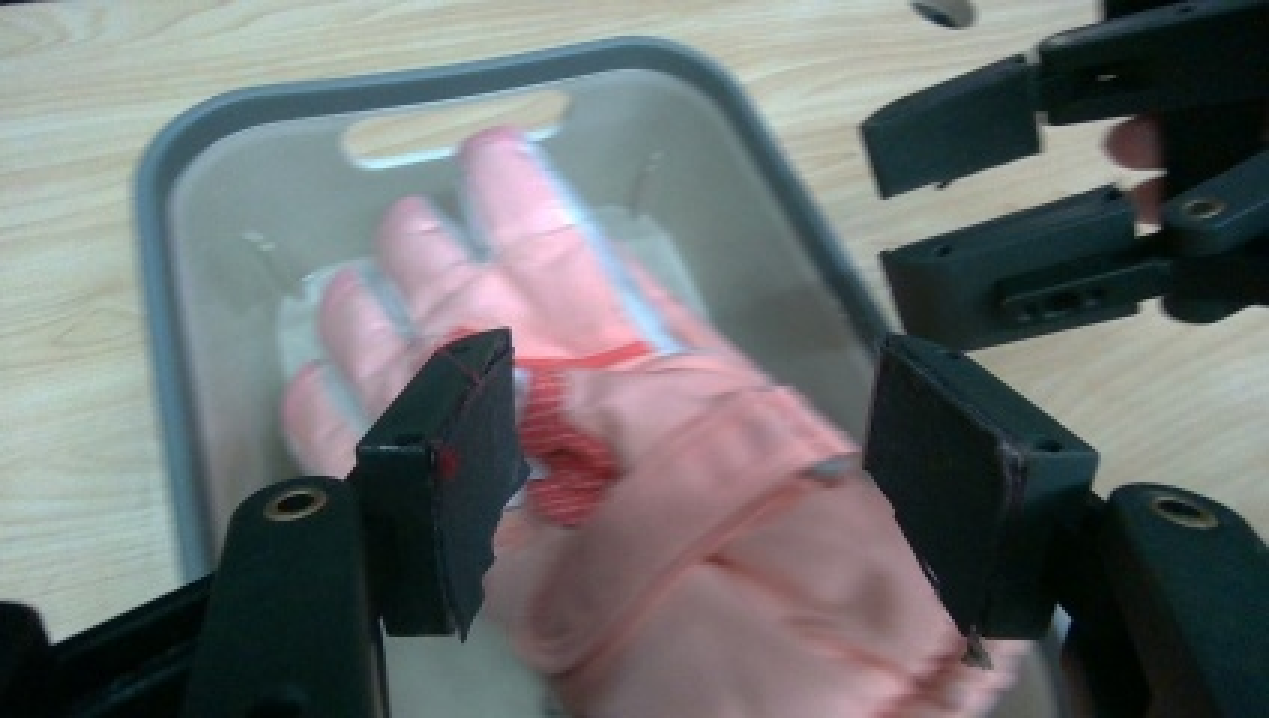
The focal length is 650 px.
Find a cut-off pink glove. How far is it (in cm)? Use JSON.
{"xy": [707, 587], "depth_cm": 12.4}
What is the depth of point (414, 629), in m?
0.073
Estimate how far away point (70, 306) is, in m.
0.252
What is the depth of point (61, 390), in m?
0.237
